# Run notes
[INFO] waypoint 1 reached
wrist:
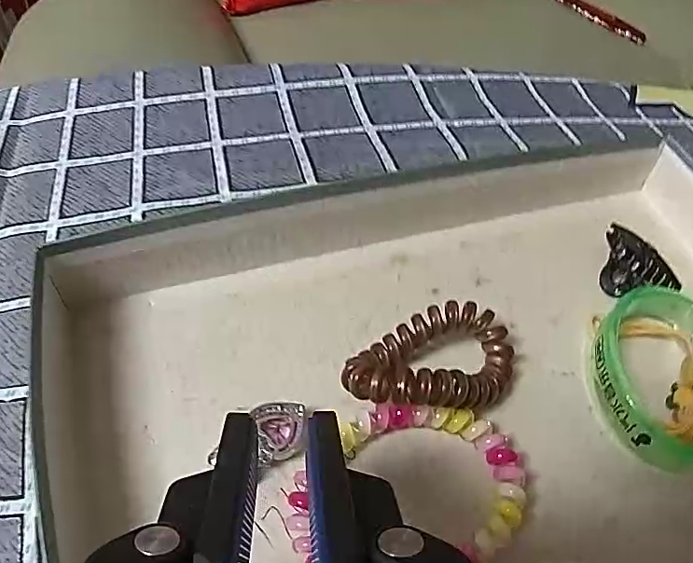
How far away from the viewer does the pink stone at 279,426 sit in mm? 173 millimetres.
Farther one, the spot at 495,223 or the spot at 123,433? The spot at 495,223.
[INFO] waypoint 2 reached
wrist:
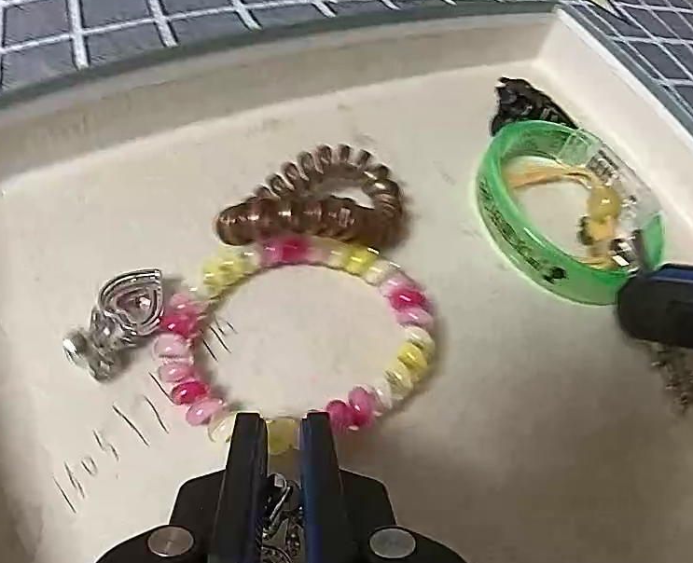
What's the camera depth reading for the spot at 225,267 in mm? 160 millimetres.
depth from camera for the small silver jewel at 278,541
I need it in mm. 117 millimetres.
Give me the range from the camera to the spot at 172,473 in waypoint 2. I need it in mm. 127 millimetres.
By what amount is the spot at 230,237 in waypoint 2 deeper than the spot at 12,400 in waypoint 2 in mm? 36 millimetres.
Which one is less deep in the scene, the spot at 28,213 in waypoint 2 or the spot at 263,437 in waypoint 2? The spot at 263,437 in waypoint 2.
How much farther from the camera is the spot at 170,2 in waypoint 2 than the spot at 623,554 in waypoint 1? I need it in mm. 93 millimetres.
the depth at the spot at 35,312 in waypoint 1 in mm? 159 millimetres.
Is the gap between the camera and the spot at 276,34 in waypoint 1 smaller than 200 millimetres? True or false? False.
